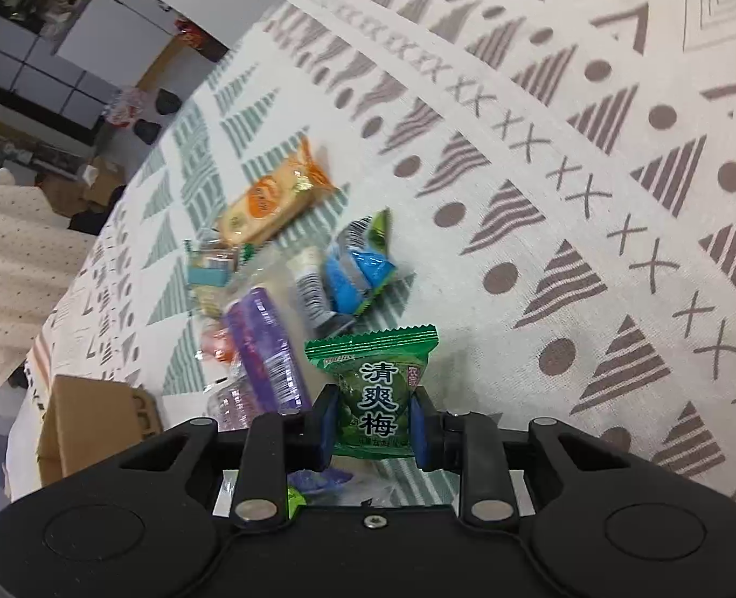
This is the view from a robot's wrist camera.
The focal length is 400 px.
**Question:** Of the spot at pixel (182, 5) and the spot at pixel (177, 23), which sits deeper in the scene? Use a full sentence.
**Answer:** As for the spot at pixel (182, 5) and the spot at pixel (177, 23), the farther away is the spot at pixel (177, 23).

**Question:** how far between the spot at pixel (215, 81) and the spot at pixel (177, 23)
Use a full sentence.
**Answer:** The estimated distance from the spot at pixel (177, 23) to the spot at pixel (215, 81) is 150.8 cm.

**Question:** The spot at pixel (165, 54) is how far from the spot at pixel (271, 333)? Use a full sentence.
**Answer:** The 3D distance between the spot at pixel (271, 333) and the spot at pixel (165, 54) comes to 264.3 cm.

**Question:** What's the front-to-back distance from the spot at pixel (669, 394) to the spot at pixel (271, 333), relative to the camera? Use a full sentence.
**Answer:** How much farther the spot at pixel (271, 333) is than the spot at pixel (669, 394) from the camera: 6.4 cm.

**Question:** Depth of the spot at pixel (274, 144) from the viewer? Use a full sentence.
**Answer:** The spot at pixel (274, 144) lies at roughly 31.2 cm from the camera.

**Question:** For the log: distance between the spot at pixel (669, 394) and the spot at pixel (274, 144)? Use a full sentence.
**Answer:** The straight-line distance between the spot at pixel (669, 394) and the spot at pixel (274, 144) is 32.0 cm.

